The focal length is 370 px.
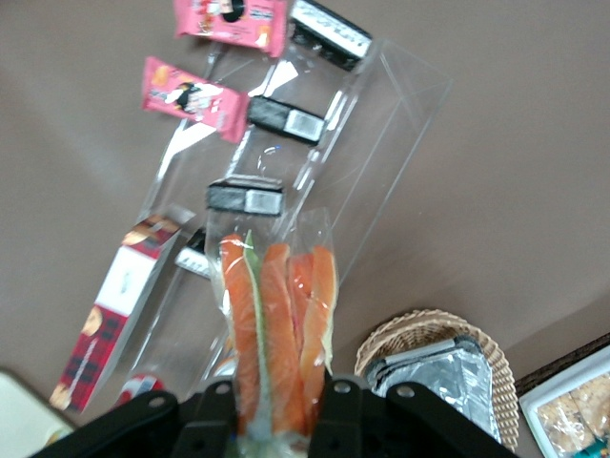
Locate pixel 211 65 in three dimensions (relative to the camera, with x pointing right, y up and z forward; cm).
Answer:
(-12.3, 20.6, 45.9)

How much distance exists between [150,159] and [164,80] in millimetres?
120

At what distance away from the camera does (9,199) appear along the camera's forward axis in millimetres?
484

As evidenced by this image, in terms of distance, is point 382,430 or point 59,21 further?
point 59,21

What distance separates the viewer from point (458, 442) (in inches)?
3.31

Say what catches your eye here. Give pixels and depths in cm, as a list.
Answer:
- sandwich (276, 324): 14.4 cm

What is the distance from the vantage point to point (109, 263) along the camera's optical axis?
508mm

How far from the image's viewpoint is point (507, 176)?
50.7cm

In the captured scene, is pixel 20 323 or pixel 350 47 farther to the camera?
pixel 20 323

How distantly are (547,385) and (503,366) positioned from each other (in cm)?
11.0

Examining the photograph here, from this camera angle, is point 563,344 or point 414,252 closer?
point 414,252

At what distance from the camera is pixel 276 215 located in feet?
1.177

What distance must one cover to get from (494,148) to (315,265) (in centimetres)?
42.7

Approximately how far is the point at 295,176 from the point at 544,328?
44.7cm

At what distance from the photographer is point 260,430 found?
113 mm

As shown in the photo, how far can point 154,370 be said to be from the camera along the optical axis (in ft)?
1.785

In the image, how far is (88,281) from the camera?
1.678ft

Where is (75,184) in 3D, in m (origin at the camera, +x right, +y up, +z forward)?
(-0.310, 0.060, 0.483)
